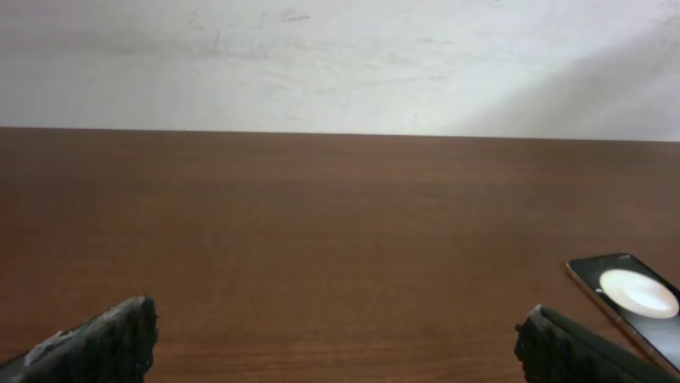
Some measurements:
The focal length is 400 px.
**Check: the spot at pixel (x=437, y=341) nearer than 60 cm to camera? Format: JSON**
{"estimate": true}

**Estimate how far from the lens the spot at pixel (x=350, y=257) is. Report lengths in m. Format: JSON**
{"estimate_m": 0.372}

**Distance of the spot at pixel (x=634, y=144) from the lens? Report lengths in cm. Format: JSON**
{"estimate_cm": 61.9}

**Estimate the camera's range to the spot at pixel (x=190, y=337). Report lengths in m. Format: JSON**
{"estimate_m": 0.290}

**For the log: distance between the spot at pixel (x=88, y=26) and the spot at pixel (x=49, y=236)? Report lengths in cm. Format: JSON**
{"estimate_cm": 31.5}

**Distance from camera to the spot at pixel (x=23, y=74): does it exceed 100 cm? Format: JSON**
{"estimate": false}

